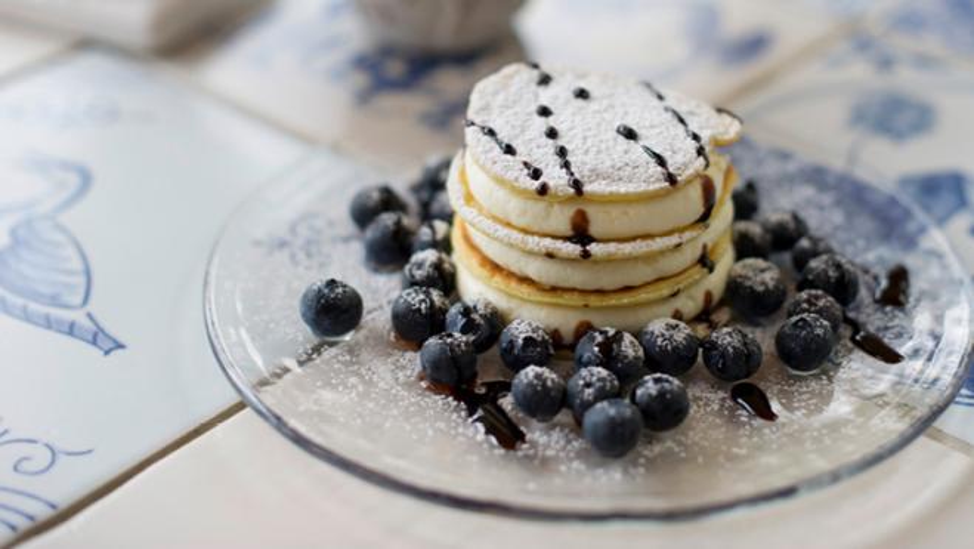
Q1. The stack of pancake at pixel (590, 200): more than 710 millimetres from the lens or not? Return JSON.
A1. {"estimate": false}

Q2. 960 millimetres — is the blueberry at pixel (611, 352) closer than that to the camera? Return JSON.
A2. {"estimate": true}

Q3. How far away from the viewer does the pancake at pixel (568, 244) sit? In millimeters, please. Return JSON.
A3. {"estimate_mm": 414}

